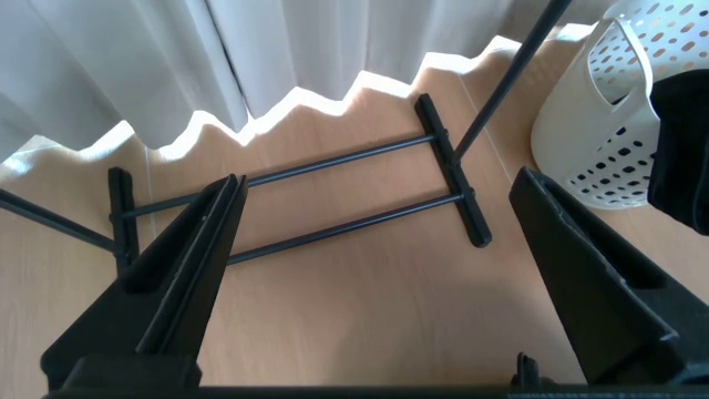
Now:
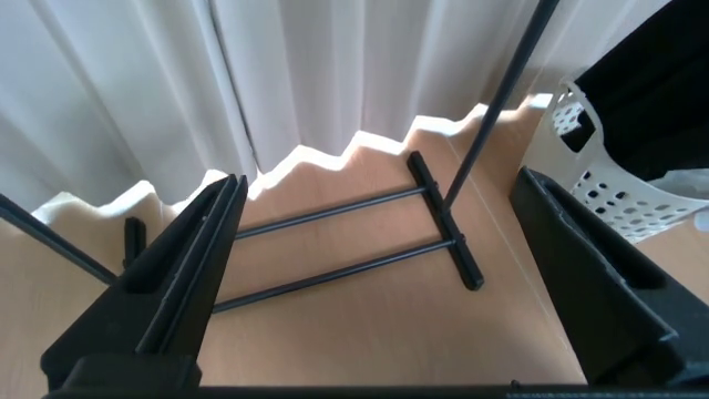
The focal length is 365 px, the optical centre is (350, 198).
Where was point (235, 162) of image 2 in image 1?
[222, 106]
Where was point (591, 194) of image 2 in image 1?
[621, 152]
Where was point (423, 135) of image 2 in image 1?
[433, 75]
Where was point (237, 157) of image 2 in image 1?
[224, 102]
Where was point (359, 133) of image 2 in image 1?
[362, 73]
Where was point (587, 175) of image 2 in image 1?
[621, 131]
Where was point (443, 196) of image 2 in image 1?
[454, 147]
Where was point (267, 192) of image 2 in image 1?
[260, 138]
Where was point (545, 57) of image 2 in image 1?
out of view
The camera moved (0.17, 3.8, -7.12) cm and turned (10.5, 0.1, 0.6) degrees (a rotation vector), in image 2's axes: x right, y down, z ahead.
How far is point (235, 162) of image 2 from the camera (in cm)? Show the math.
Same point in image 1: (222, 106)
Lens distortion: small
Corrected for the turn = (222, 106) rotated by (-10.5, -0.1, -0.6) degrees = (224, 176)
Disparity in y = 176 - 162 = 14 px
Pixels from centre = 176 - 198 = -22 px
Depth = (focal length × move down - pixels from centre × move ahead) / disparity = (365 × 3.8 - (-22) × (-7.12)) / 14 = (1387 - 156.64) / 14 = 1230.36 / 14 = 87.9 cm
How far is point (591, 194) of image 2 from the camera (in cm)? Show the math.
Same point in image 1: (621, 152)
Lens distortion: small
Corrected for the turn = (621, 152) rotated by (-10.5, -0.1, -0.6) degrees = (618, 216)
Disparity in x = 618 - 591 = 27 px
Pixels from centre = 618 - 350 = 268 px
Depth = (focal length × move right - pixels from centre × move ahead) / disparity = (365 × 0.17 - 268 × (-7.12)) / 27 = (62.05 - (-1908.16)) / 27 = 1970.21 / 27 = 73.0 cm
